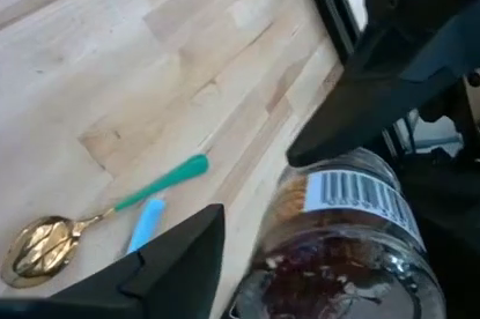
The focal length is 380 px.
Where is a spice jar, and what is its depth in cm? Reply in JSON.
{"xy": [344, 253], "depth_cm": 6.9}
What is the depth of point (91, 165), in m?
0.300
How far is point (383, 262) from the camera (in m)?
0.068
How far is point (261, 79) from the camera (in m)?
0.476
